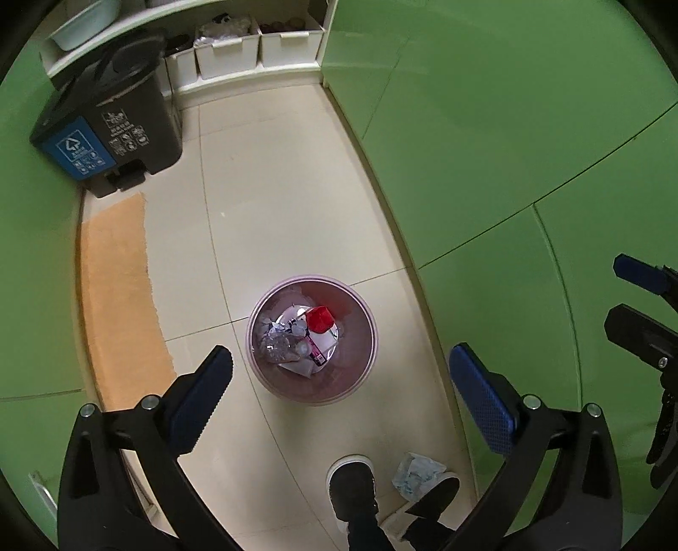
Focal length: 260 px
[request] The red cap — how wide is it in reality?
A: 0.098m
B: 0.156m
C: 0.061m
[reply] C
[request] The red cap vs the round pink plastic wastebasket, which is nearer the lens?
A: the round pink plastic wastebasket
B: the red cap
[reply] A
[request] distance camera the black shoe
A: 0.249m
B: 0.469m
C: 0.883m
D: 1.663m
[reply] B
